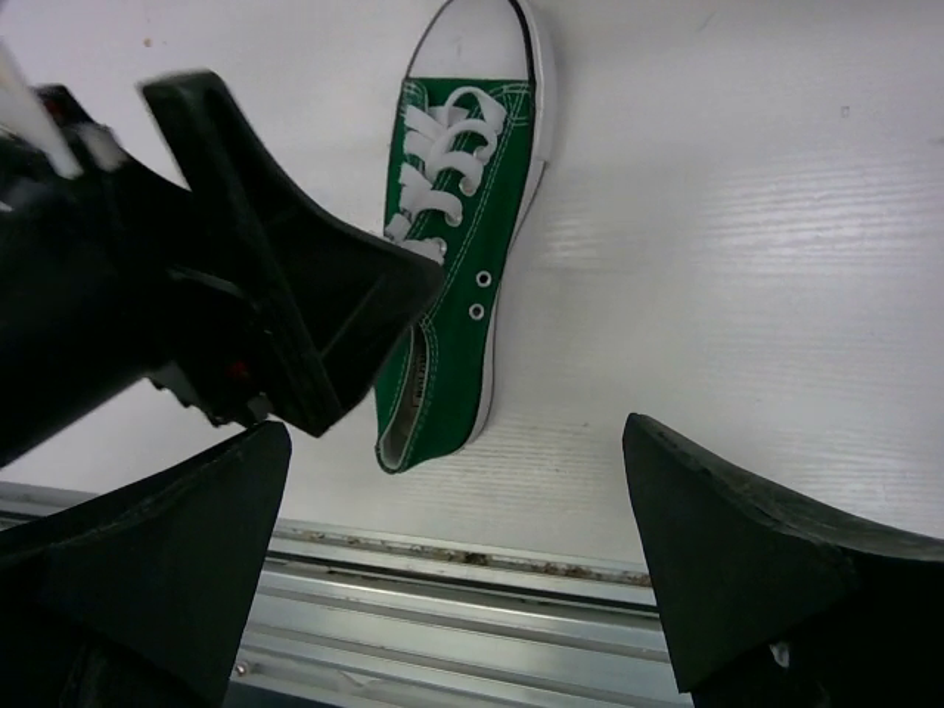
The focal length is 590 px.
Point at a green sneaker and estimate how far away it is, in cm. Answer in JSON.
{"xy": [469, 151], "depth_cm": 29.4}
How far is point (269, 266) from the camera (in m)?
0.149
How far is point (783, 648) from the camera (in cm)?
7.4
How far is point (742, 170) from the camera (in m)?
0.296
